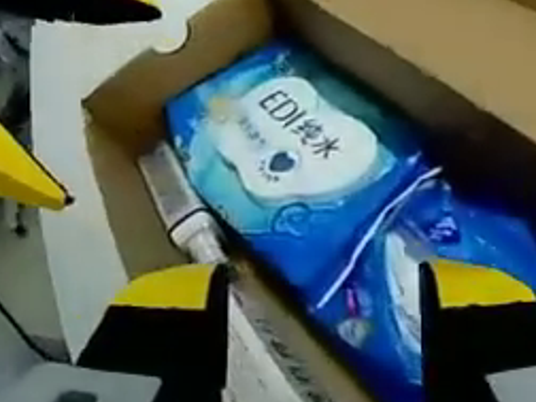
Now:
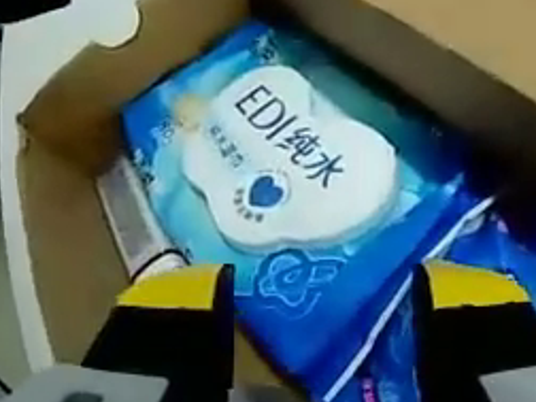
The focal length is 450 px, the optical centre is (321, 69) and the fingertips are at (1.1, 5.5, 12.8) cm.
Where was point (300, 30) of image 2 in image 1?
[311, 52]
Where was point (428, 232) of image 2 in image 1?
[394, 187]
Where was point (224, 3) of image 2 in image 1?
[253, 26]
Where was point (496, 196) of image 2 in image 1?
[444, 166]
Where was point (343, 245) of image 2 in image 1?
[336, 199]
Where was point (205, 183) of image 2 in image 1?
[235, 157]
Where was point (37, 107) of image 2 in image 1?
[100, 95]
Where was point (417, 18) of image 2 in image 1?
[404, 49]
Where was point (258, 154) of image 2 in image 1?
[276, 137]
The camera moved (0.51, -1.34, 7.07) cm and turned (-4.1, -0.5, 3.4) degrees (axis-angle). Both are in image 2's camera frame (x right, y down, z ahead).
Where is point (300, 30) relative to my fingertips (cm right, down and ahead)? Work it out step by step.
Match in image 1: (311, 52)
Lens distortion: small
Without the rotation = (311, 52) rotated by (4.1, 0.5, -3.4) degrees = (313, 20)
Parallax in x = 313 − 300 = 13 px
Pixels from centre = 313 − 321 = -8 px
Depth = (focal length × move right − pixels from centre × move ahead) ÷ parallax = (450 × 0.51 − (-8) × 7.07) ÷ 13 = (229.5 − (-56.56)) ÷ 13 = 286.06 ÷ 13 = 22.0 cm
Right of the camera = (x − centre x) × depth ÷ focal length = (300 − 321) × 22.0 ÷ 450 = -1.0 cm
Down from the camera = (y − centre y) × depth ÷ focal length = (30 − 69) × 22.0 ÷ 450 = -1.9 cm
From the fingertips = (right, down, depth) − fingertips = (-1.0, -1.9, 22.0) − (1.1, 5.5, 12.8) = (-2.1, -7.4, 9.2) cm
Between the fingers? no
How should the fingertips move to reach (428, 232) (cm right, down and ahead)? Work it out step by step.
Match in image 1: (394, 187)
Lens distortion: large, but it mostly cancels out here
Without the rotation = (394, 187) rotated by (4.1, 0.5, -3.4) degrees = (403, 149)
Parallax in y = 149 − 232 = -83 px
Pixels from centre = 149 − 69 = 80 px
Depth = (focal length × move down − pixels from centre × move ahead) ÷ parallax = (450 × (-1.34) − 80 × 7.07) ÷ (-83) = (-603 − 565.6) ÷ (-83) = -1168.6 ÷ (-83) = 14.1 cm
Right of the camera ≈ 3.6 cm
Down from the camera ≈ 5.5 cm
From the fingertips = (right, down, depth) − fingertips = (3.6, 5.5, 14.1) − (1.1, 5.5, 12.8) = (2.5, 0.0, 1.3) cm
Between the fingers? maybe
